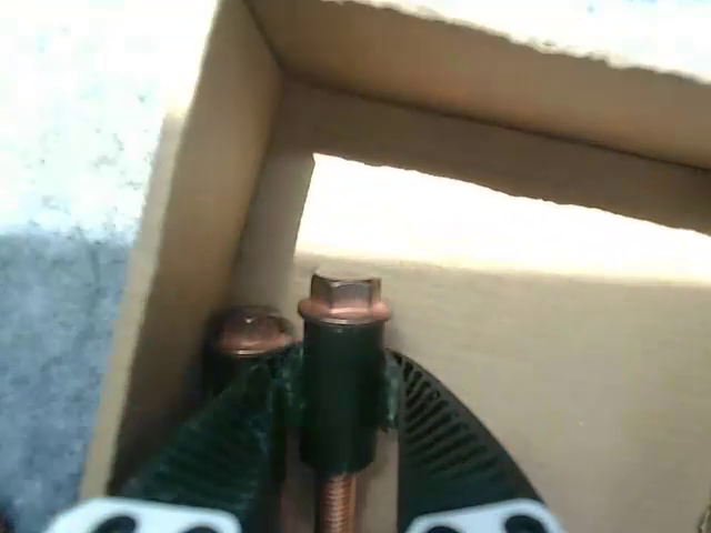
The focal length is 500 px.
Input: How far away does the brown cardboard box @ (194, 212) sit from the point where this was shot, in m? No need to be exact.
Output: 0.09 metres
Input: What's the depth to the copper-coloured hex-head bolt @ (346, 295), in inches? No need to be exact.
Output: 4 inches
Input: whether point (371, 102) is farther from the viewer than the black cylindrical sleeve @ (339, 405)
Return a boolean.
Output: true
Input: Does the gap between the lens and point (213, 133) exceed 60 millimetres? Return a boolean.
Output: true
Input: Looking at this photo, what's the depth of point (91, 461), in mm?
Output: 83 millimetres
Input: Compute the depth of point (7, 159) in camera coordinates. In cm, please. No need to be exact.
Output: 13 centimetres
